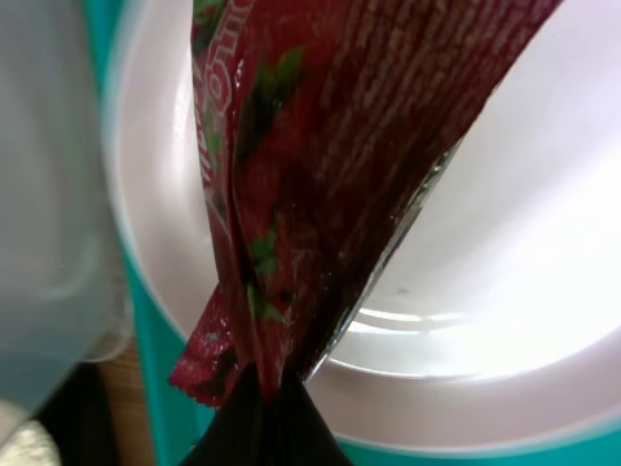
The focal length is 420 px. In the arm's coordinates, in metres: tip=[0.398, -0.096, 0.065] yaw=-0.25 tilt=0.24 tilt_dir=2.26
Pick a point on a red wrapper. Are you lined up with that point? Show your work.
Red wrapper: at (344, 84)
Spot straight below the gripper: (300, 278)
Error right in the picture: about 0.012 m
Error up in the picture: about 0.065 m
Picture right, in the arm's axes = (cos(yaw), sin(yaw)) = (cos(-0.25), sin(-0.25)) = (0.969, -0.247)
Picture up, in the arm's axes = (-sin(yaw), cos(yaw)) = (0.247, 0.969)
Move = error right * picture right + error up * picture up = 0.012 * (0.969, -0.247) + 0.065 * (0.247, 0.969) = (0.028, 0.060) m
Target = tip + move = (0.398, -0.096) + (0.028, 0.060) = (0.426, -0.036) m
Length of the move = sqrt(0.028^2 + 0.060^2) = 0.066 m
Lined up (within 0.02 m)? 0.066 >= 0.02, so no
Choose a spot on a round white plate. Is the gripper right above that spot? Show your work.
Round white plate: at (511, 344)
Spot straight below the gripper: (300, 278)
Error right in the picture: about 0.073 m
Error up in the picture: about -0.016 m
Picture right, in the arm's axes = (cos(yaw), sin(yaw)) = (cos(-0.25), sin(-0.25)) = (0.969, -0.247)
Picture up, in the arm's axes = (-sin(yaw), cos(yaw)) = (0.247, 0.969)
Move = error right * picture right + error up * picture up = 0.073 * (0.969, -0.247) + (-0.016) * (0.247, 0.969) = (0.067, -0.034) m
Target = tip + move = (0.398, -0.096) + (0.067, -0.034) = (0.465, -0.130) m
Length of the move = sqrt(0.067^2 + (-0.034)^2) = 0.075 m
Lined up (within 0.02 m)? 0.075 >= 0.02, so no
